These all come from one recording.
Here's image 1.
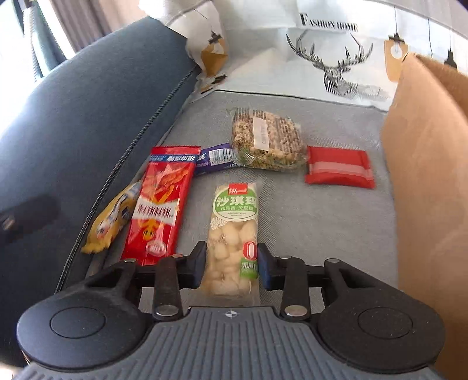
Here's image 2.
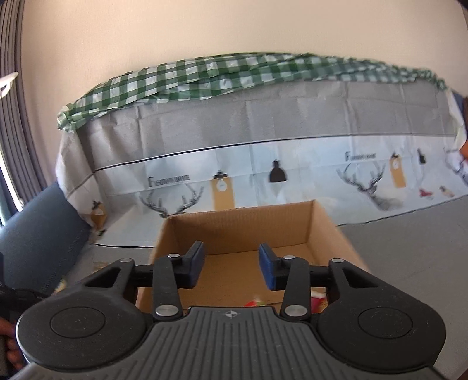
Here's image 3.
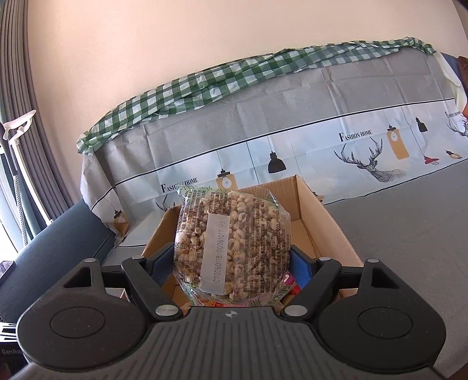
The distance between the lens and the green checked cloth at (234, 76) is 63.5 centimetres.
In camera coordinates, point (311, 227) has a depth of 37.3 centimetres.
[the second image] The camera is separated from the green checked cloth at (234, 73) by 56.2 centimetres.
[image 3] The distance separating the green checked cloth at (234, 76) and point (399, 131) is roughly 61.1 centimetres.
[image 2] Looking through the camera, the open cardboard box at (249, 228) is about 40.4 centimetres away.
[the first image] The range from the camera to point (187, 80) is 35.8 centimetres.
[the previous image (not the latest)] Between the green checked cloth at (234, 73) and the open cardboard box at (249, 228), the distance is 44.4 centimetres.
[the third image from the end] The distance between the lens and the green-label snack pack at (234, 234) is 13.5 centimetres.
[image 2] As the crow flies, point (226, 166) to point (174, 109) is 22.4 centimetres.
